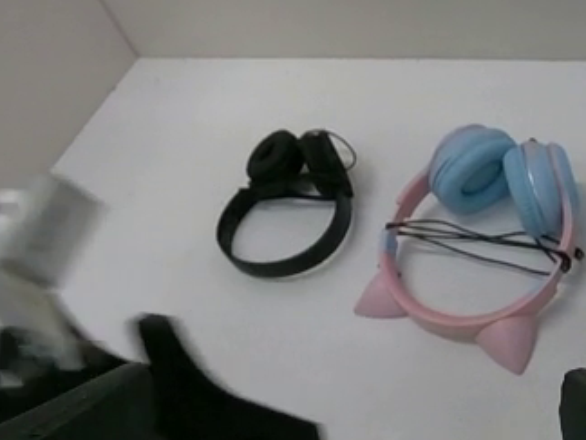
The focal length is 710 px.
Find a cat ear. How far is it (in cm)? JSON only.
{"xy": [507, 341], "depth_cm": 58.4}
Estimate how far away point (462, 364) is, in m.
0.60
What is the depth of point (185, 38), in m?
0.99
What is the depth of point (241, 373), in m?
0.66
